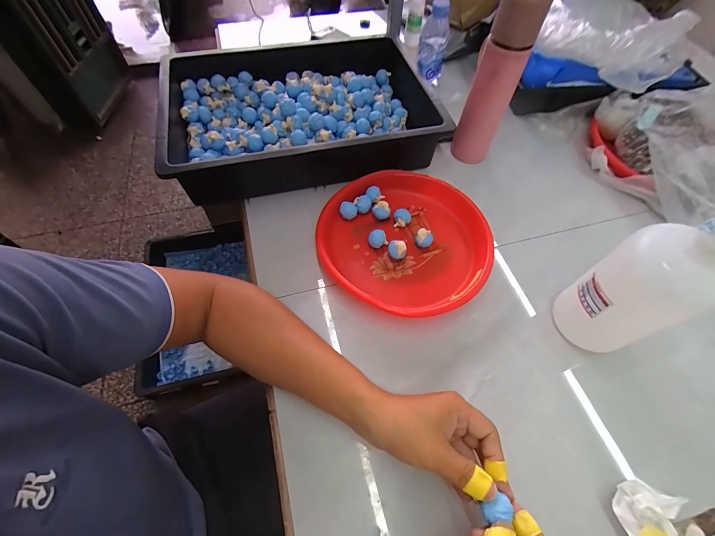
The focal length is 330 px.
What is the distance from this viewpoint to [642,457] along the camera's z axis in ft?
1.194

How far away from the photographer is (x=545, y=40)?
0.631 meters

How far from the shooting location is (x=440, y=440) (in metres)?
0.302

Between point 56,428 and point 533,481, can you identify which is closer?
point 56,428

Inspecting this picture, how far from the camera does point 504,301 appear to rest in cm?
45.9

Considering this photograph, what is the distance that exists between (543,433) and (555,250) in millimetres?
276

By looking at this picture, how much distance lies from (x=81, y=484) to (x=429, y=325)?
375mm

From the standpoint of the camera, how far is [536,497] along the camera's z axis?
35.3 centimetres

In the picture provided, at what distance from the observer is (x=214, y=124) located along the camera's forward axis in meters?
0.587

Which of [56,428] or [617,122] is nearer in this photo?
[56,428]

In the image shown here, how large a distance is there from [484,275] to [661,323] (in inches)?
7.39

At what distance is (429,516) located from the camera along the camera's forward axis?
333mm

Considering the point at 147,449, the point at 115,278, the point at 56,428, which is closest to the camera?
the point at 56,428

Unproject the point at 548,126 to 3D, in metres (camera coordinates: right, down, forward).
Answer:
(0.388, -0.288, 0.667)

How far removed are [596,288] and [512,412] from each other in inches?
6.77

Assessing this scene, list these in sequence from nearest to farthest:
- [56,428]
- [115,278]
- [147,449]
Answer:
1. [56,428]
2. [115,278]
3. [147,449]

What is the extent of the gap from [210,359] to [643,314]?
113.7cm

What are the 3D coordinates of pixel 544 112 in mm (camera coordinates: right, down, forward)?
(376, -313, 661)

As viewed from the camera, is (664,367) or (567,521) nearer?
(567,521)

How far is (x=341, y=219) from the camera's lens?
20.58 inches

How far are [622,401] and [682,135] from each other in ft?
1.578

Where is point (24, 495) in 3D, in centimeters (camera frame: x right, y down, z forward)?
(-22.0, 15.0, 21.7)

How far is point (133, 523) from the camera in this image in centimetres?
30.4
